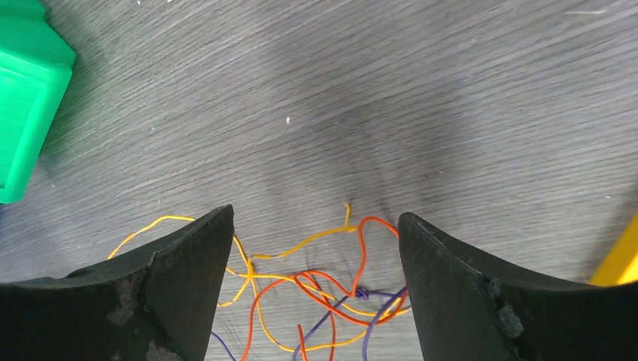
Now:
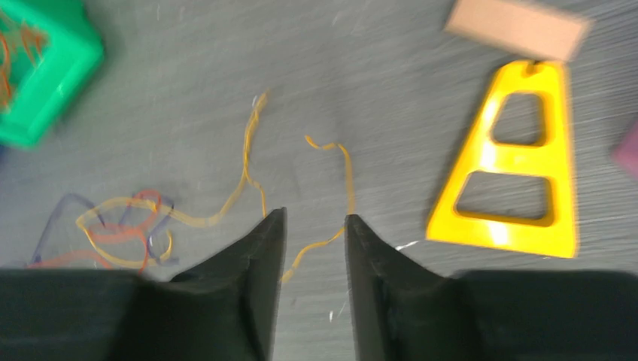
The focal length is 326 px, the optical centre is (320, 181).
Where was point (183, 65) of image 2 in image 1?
[184, 79]
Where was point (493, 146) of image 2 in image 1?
out of view
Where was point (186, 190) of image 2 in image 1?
hidden
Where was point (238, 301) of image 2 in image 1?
on the gripper
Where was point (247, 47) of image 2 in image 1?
[272, 43]
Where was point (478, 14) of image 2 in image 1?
out of view
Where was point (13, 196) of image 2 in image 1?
[18, 248]
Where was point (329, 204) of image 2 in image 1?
hidden
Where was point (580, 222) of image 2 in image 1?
out of view
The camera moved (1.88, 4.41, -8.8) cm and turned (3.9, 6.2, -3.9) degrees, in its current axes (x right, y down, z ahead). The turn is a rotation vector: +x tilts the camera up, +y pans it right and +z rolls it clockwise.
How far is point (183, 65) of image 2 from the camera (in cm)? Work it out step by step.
Match in image 1: (184, 79)
Lens distortion: small
Corrected for the turn = (184, 79) rotated by (-3.9, -6.2, 3.9) degrees = (151, 88)
Disparity in x = 151 − 183 = -32 px
Pixels from centre = 151 − 320 = -169 px
Depth = (focal length × move right − pixels from centre × move ahead) ÷ disparity = (326 × 1.88 − (-169) × (-8.8)) ÷ (-32) = (612.88 − 1487.2) ÷ (-32) = -874.32 ÷ (-32) = 27.3 cm
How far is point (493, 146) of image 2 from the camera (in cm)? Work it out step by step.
Match in image 1: out of view, so can't triangulate
Estimated depth ≈ 21.5 cm
